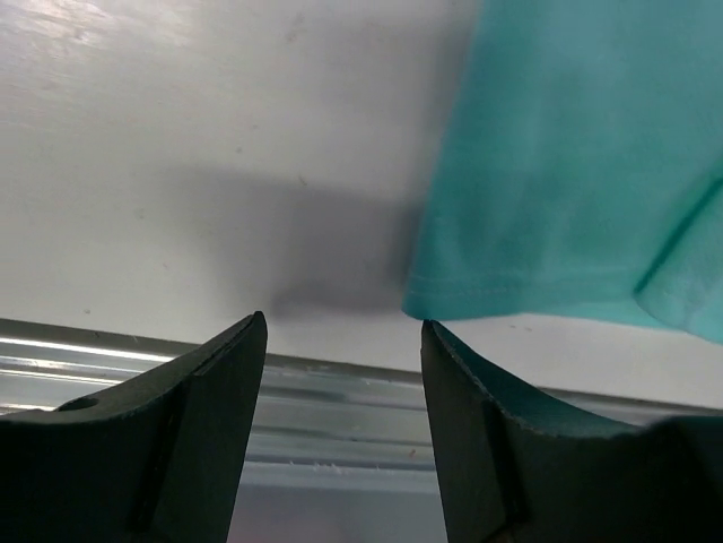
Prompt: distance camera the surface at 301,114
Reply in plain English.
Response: Looks like 0.122 metres.

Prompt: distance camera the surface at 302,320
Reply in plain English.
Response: Looks like 0.170 metres.

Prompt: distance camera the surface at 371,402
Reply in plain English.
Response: Looks like 0.204 metres.

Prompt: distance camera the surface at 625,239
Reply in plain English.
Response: Looks like 0.157 metres.

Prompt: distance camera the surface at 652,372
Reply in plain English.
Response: Looks like 0.212 metres.

